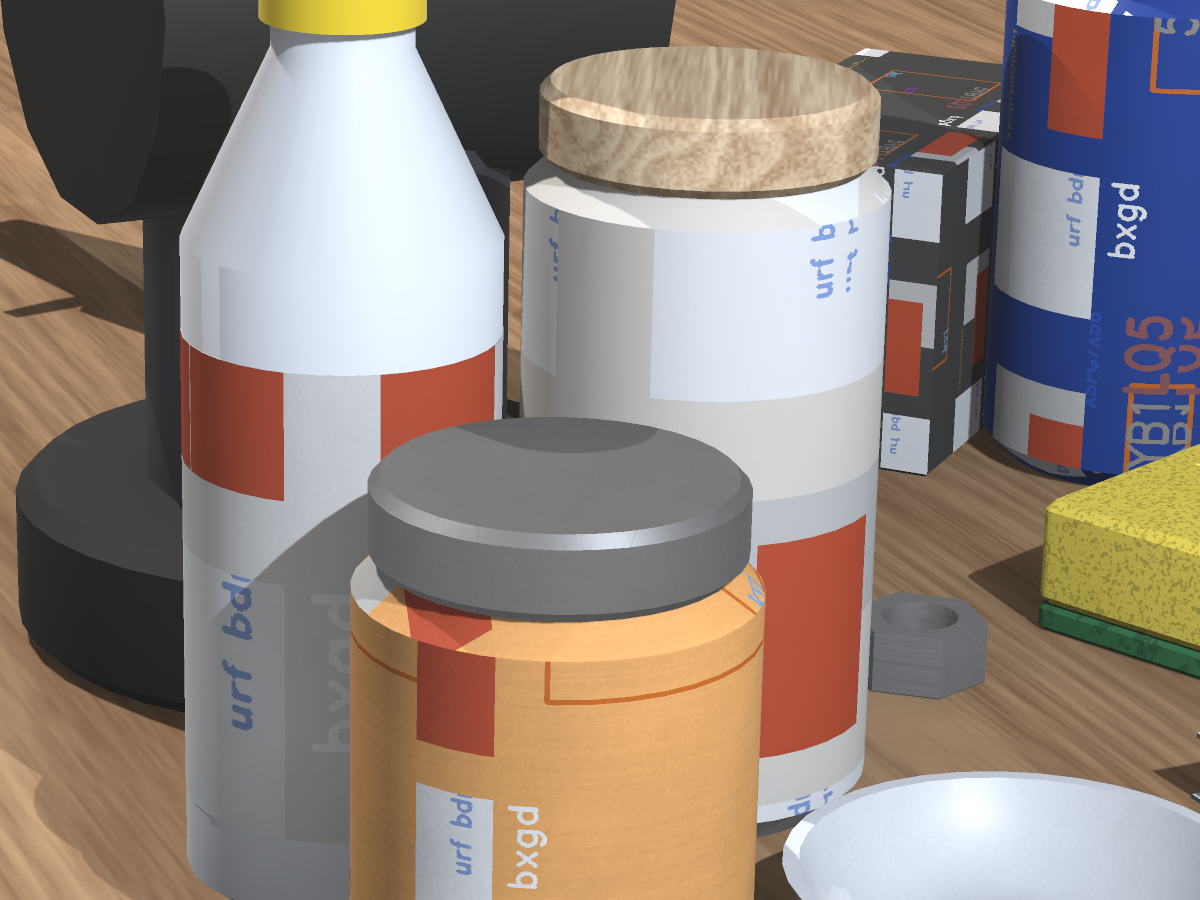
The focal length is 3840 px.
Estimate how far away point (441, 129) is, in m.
0.685
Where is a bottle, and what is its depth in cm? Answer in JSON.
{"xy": [301, 406], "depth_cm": 67.8}
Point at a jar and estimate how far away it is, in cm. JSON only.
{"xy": [555, 668], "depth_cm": 61.6}
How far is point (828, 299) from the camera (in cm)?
71.2
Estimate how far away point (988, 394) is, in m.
0.970
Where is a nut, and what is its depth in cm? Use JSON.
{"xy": [925, 646], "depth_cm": 81.4}
